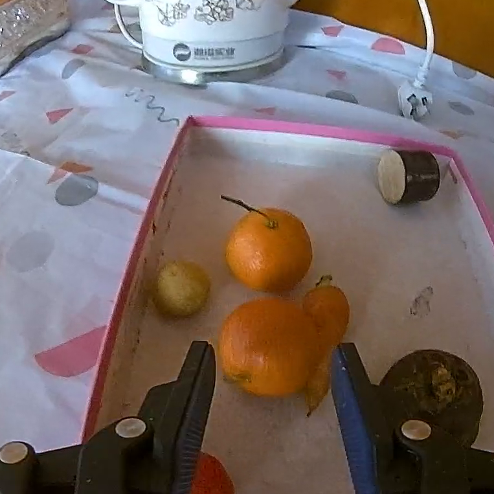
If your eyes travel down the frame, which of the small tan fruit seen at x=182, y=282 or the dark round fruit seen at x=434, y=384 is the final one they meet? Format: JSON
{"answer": "the dark round fruit"}
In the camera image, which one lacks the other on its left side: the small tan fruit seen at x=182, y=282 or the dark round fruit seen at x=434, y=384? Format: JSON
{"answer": "the small tan fruit"}
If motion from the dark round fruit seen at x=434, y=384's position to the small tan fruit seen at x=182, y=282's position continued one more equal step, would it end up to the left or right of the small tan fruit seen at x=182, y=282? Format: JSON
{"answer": "left"}
